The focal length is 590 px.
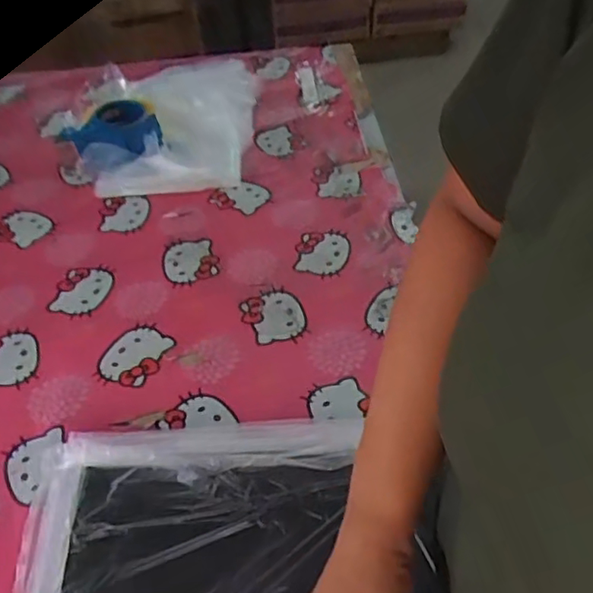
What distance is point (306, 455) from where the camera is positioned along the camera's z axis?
22.30 inches

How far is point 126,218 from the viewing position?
33.09 inches

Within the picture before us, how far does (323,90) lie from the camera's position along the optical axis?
1.030 m

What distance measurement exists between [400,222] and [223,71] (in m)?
0.421

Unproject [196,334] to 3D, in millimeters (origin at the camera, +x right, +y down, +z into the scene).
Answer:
(-119, 45, 703)

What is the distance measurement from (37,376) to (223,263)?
264 mm

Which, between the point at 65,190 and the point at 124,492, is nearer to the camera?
the point at 124,492

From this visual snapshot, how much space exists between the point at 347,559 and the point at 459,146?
0.814 feet

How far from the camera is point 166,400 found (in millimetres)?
649

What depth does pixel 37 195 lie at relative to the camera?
876mm

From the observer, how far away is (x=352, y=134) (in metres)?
0.961

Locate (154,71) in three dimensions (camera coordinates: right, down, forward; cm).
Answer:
(-25.1, -39.8, 104.5)

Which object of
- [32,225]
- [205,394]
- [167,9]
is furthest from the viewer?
[167,9]

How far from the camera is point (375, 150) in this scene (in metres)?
0.926

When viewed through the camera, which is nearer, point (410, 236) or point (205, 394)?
point (205, 394)

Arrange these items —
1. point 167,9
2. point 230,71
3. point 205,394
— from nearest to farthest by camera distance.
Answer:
point 205,394 → point 230,71 → point 167,9

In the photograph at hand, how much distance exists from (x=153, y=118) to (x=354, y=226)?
369 millimetres

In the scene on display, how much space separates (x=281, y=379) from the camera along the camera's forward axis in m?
0.656

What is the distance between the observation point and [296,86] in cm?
107.7

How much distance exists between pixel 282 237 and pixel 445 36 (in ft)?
6.707

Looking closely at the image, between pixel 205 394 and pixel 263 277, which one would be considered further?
pixel 263 277

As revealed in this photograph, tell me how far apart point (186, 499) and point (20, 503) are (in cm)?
17.1

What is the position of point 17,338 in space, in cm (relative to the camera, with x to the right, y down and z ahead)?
(-33.4, 5.1, 70.8)
